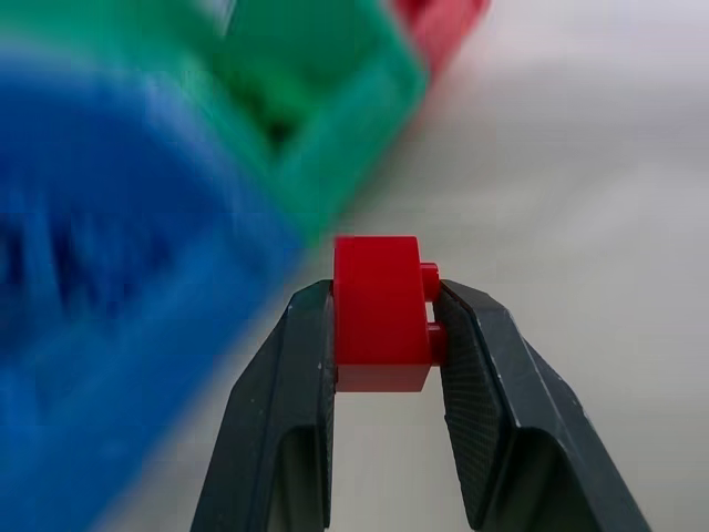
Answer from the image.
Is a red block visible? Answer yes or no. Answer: Yes
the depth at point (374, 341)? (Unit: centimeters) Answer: 8.5
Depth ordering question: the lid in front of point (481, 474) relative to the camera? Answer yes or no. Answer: Not in frame
